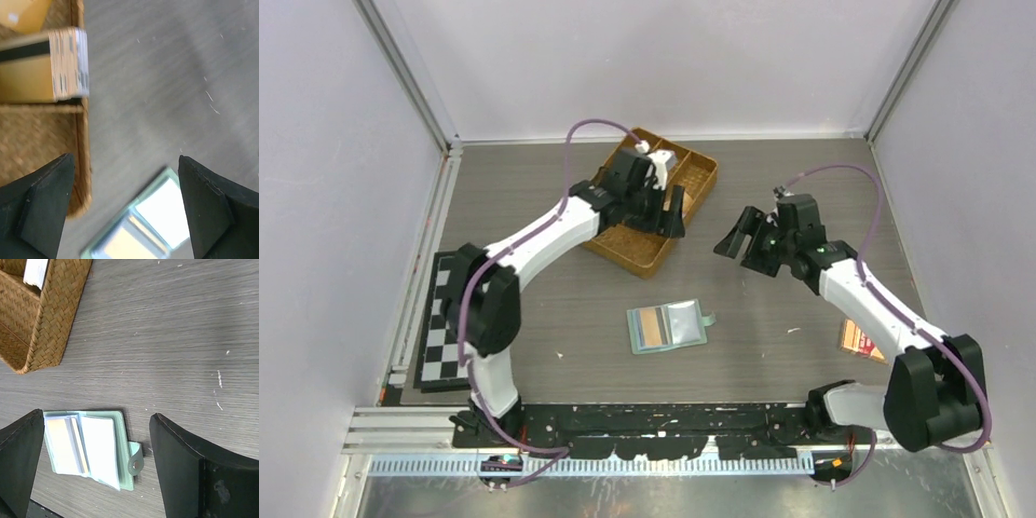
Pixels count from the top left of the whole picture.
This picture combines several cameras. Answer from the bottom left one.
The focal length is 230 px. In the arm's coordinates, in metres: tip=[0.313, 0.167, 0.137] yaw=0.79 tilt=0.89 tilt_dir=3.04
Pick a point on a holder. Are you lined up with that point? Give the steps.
Holder: at (89, 448)
Going straight down, the gripper lands at: (170, 384)
Error right in the picture ≈ -0.102 m
Error up in the picture ≈ -0.103 m
Picture right, in the arm's axes = (cos(yaw), sin(yaw)) = (cos(0.79), sin(0.79)) = (0.704, 0.710)
Picture up, in the arm's axes = (-sin(yaw), cos(yaw)) = (-0.710, 0.704)
Move = error right * picture right + error up * picture up = -0.102 * (0.704, 0.710) + (-0.103) * (-0.710, 0.704) = (0.001, -0.145) m
New position = tip + move = (0.313, 0.167) + (0.001, -0.145) = (0.314, 0.022) m
Length of the move = sqrt(0.001^2 + (-0.145)^2) = 0.145 m
Lined up (within 0.02 m)? 0.145 >= 0.02, so no
